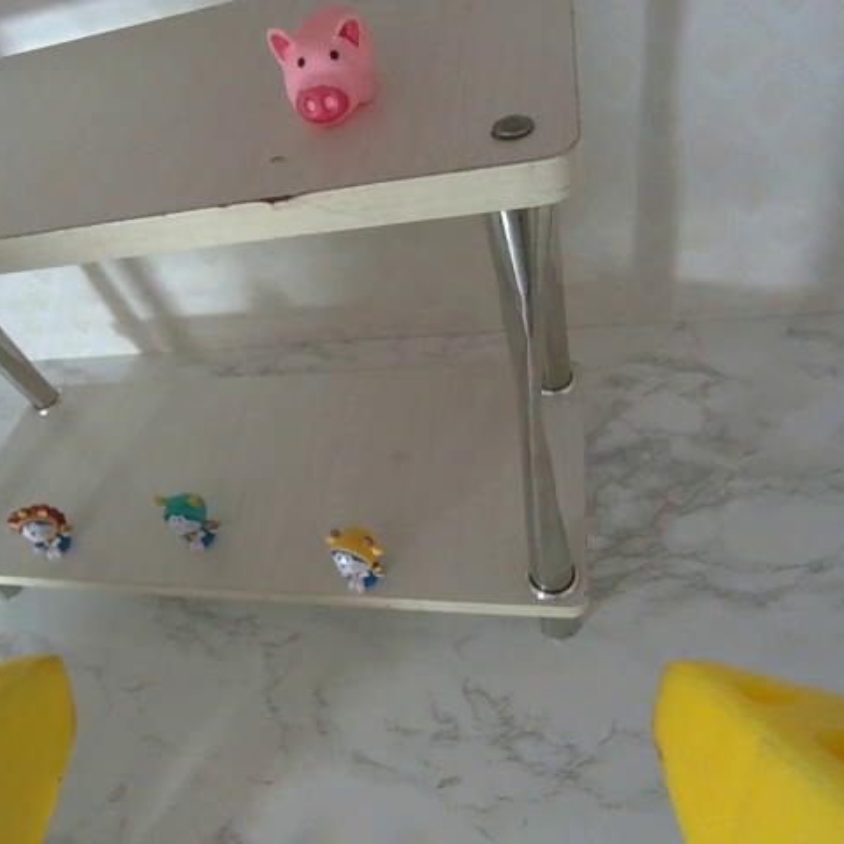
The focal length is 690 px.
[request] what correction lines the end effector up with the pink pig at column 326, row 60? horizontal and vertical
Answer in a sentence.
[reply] The gripper is lined up with the pink pig at column 326, row 60 once it moves 1.3 cm to the left and 8.7 cm up.
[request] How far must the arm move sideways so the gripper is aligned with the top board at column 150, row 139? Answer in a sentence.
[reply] The side offset from the fingertips to the top board at column 150, row 139 works out to 8.5 cm to the left.
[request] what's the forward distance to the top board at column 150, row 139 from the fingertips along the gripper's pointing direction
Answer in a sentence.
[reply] For the fingertips to be even with the top board at column 150, row 139, the arm must advance 22.4 cm.
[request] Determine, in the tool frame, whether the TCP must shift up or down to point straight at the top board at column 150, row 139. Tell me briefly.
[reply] It's up.
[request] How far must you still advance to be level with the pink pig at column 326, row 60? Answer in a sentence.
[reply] The fingertips would draw level with the pink pig at column 326, row 60 after a forward move of 18.3 cm.
